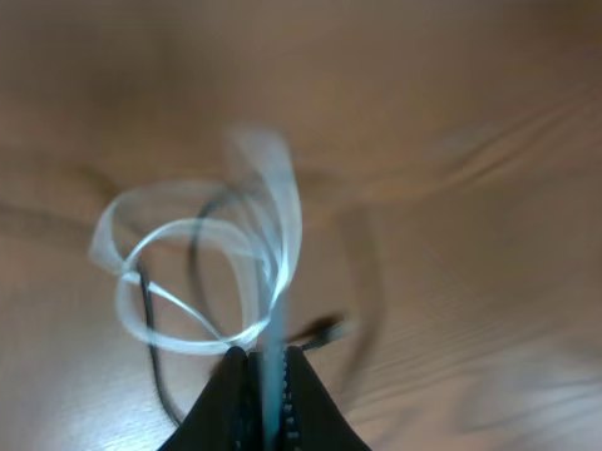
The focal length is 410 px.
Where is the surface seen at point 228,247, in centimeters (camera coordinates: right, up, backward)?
(-5.9, -1.8, -32.6)

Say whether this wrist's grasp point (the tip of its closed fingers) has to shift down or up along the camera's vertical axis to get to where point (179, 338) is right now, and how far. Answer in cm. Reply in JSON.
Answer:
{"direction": "down", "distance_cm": 5.2}

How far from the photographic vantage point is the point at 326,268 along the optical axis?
36.1 centimetres

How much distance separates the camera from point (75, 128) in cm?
28.7

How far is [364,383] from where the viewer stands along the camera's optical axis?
1.195 ft

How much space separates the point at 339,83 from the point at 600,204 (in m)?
0.371

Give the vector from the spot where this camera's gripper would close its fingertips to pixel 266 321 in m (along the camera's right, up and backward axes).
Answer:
(-0.019, -0.045, -0.238)

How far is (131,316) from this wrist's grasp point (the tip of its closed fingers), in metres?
0.229

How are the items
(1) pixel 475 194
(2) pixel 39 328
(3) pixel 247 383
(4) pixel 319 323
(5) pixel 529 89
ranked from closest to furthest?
1. (3) pixel 247 383
2. (2) pixel 39 328
3. (4) pixel 319 323
4. (1) pixel 475 194
5. (5) pixel 529 89

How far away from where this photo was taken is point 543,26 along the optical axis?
52.2 cm

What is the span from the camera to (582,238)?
0.506 m

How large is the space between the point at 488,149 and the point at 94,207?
1.308ft

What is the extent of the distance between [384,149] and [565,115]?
273mm

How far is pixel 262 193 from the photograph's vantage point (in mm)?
343

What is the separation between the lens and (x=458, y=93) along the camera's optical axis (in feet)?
1.476

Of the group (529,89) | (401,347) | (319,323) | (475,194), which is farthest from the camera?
(529,89)

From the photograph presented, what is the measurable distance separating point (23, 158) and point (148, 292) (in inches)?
5.13

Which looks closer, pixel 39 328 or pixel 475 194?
pixel 39 328

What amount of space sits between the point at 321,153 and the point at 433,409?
0.260 m

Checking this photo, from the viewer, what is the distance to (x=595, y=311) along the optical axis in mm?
501

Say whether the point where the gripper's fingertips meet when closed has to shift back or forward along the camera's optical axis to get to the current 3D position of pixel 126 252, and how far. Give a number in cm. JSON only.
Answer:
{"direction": "forward", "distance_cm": 19.8}

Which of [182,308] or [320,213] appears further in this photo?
[320,213]

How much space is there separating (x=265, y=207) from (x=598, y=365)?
1.427 feet

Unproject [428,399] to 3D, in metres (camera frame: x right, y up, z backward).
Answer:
(0.118, -0.162, -0.391)

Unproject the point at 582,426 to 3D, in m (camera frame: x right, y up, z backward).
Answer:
(0.307, -0.221, -0.471)

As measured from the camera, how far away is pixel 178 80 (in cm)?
32.4

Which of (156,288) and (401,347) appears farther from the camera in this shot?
(401,347)
